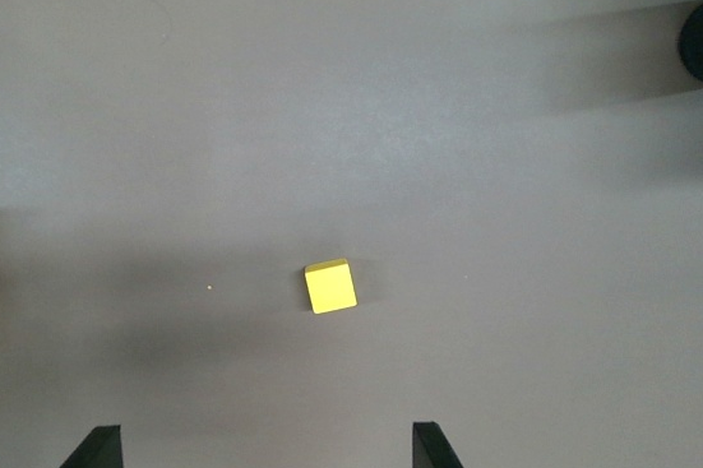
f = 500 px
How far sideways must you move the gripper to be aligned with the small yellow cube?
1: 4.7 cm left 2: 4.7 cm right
2: 4.7 cm right
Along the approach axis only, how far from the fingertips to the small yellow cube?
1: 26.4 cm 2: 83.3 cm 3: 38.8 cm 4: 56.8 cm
3: 38.8 cm
